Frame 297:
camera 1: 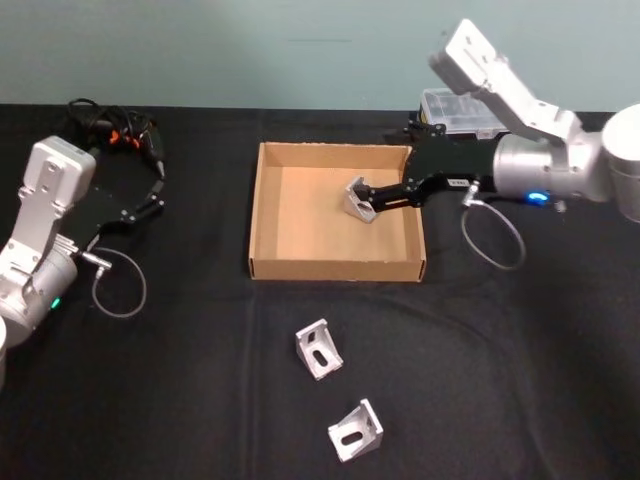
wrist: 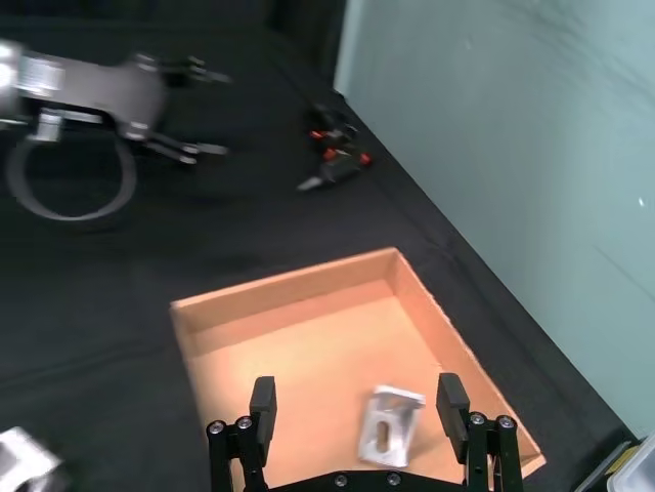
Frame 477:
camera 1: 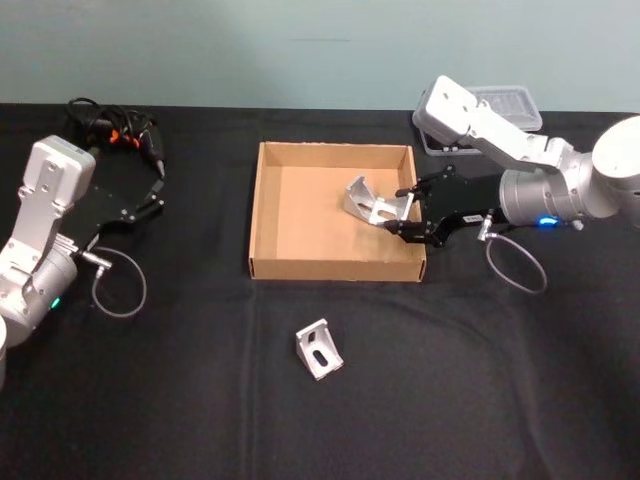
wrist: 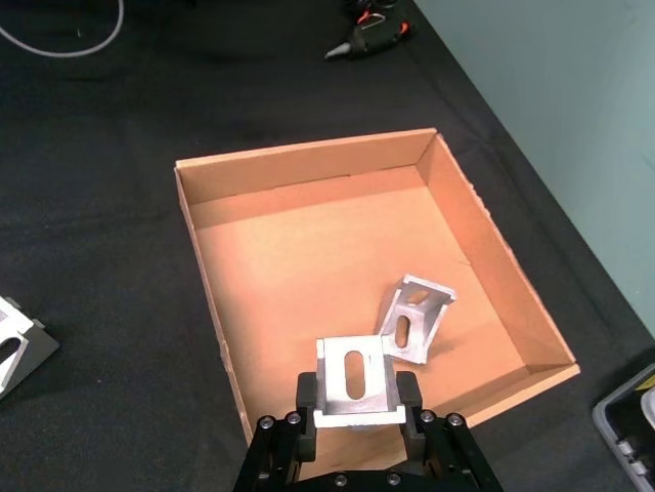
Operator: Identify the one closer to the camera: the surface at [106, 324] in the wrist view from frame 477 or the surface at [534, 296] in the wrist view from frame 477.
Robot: The surface at [106, 324] in the wrist view from frame 477.
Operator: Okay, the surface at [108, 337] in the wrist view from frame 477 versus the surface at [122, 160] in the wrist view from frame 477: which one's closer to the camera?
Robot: The surface at [108, 337] in the wrist view from frame 477.
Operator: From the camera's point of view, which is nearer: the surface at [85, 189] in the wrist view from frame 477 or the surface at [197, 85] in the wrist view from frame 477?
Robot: The surface at [85, 189] in the wrist view from frame 477.
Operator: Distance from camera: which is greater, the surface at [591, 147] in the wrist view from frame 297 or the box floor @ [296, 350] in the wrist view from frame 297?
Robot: The surface at [591, 147] in the wrist view from frame 297.
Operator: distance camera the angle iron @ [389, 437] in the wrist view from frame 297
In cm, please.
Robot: 29.3 cm.
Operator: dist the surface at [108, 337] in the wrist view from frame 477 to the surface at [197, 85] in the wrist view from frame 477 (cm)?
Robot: 21.2 cm.
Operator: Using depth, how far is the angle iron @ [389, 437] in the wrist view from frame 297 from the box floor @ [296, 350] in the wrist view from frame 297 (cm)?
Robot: 9.7 cm.
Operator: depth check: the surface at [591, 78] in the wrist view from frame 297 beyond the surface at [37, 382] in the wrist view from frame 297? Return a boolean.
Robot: True
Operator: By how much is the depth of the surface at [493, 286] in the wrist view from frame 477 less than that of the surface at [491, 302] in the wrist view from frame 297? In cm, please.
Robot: 11.0 cm.
